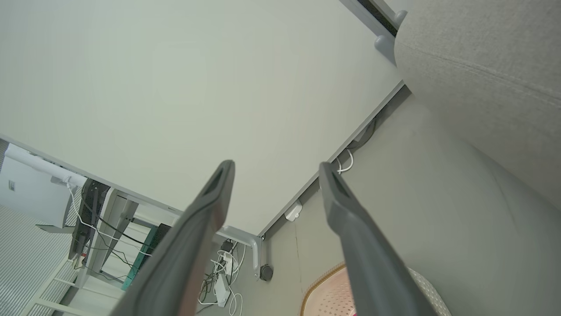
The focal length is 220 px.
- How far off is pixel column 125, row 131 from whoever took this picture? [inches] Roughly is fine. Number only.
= 29
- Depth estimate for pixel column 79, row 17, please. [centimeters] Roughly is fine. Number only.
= 54
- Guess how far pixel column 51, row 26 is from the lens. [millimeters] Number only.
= 548
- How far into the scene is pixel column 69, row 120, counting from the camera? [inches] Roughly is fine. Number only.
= 27
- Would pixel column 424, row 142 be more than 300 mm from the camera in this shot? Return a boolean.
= True
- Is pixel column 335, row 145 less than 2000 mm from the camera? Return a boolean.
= True
